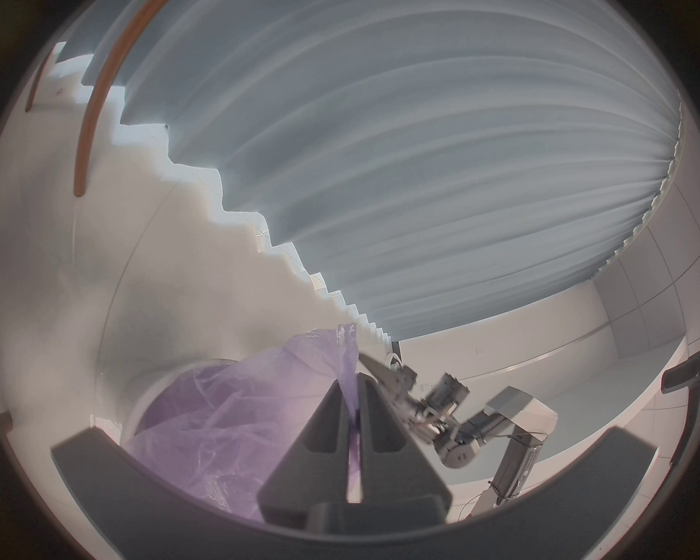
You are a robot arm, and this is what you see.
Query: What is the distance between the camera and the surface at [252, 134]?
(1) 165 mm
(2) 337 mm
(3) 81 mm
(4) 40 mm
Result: 2
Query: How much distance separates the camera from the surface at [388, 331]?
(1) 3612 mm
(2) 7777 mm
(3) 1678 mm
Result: 3
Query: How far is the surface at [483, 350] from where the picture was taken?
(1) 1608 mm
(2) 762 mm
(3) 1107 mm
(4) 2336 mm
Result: 1
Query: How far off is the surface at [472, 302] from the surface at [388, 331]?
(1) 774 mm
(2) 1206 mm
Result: 1
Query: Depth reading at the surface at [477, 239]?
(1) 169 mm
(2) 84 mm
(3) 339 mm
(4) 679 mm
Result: 4
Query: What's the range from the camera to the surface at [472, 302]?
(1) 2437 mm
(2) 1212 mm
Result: 2
